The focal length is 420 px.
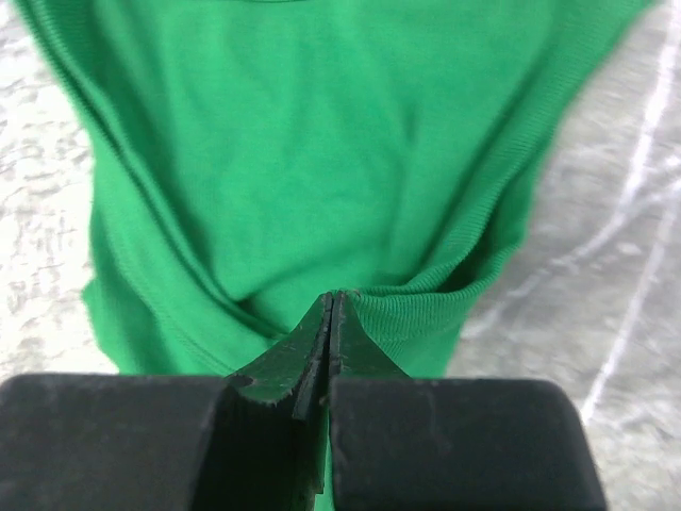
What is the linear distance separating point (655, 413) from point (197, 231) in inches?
9.00

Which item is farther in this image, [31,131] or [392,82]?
[31,131]

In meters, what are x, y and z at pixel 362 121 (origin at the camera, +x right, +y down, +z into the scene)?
(0.006, -0.058, 0.186)

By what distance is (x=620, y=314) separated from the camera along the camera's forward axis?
0.189m

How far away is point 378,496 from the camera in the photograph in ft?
0.093

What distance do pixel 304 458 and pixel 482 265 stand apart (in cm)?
14.2

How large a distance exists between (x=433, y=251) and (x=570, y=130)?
7.9 cm

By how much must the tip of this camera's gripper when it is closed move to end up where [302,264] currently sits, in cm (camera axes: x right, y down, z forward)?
(-1.5, -1.3, 4.0)

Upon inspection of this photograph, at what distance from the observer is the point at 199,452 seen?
1.21 inches

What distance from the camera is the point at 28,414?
0.105ft

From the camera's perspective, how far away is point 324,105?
7.33 inches

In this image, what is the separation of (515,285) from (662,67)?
0.356 ft

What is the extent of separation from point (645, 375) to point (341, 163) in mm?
171

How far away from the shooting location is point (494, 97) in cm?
17.7

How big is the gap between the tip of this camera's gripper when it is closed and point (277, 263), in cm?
5.0

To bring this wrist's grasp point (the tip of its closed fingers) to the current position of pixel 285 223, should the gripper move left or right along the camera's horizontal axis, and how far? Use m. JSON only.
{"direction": "left", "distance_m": 0.023}

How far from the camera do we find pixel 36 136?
0.202 metres

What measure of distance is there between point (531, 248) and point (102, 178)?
0.193 metres

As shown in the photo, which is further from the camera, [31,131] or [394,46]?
[31,131]

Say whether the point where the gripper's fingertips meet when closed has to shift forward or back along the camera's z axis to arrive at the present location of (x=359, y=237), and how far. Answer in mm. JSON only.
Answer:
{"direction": "forward", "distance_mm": 39}

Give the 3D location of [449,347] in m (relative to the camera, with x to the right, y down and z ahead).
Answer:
(0.046, 0.043, 0.193)

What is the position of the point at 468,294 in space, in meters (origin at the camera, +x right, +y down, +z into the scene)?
(0.051, 0.017, 0.178)

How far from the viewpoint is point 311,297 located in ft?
0.631

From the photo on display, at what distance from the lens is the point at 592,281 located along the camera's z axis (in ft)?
0.616

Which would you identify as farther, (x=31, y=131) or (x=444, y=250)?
(x=31, y=131)
